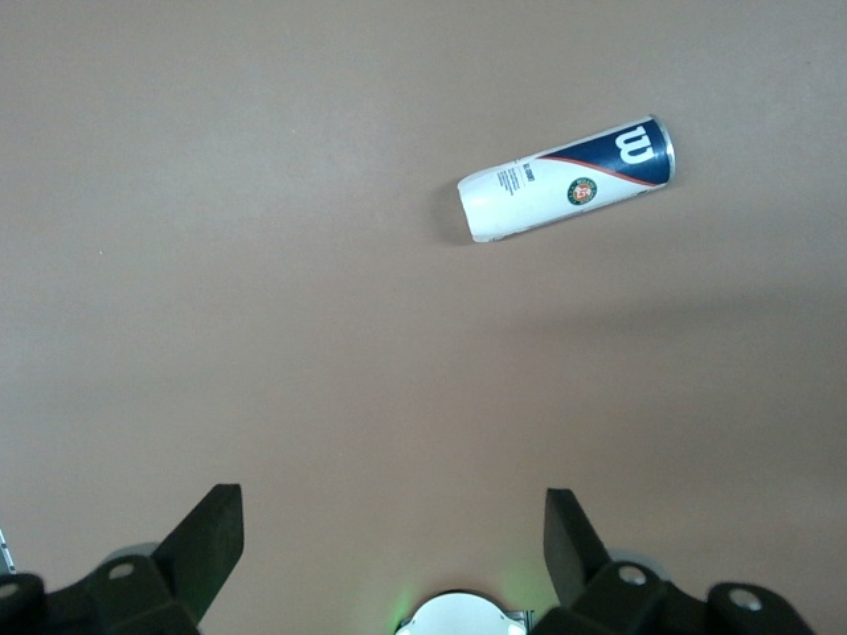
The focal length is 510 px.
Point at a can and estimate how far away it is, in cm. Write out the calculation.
Position in the image: (625, 162)
Endpoints: (465, 214), (672, 146)
Size in the image = √((672 − 465)² + (214 − 146)²) = 218 px
Real size ≈ 21.1 cm
Distance from the camera = focal length × real size ÷ size in the image = 510 × 21.1 ÷ 218 = 49.4 cm
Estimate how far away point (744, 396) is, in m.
0.627
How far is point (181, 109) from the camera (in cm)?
58.5
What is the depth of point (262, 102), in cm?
57.8
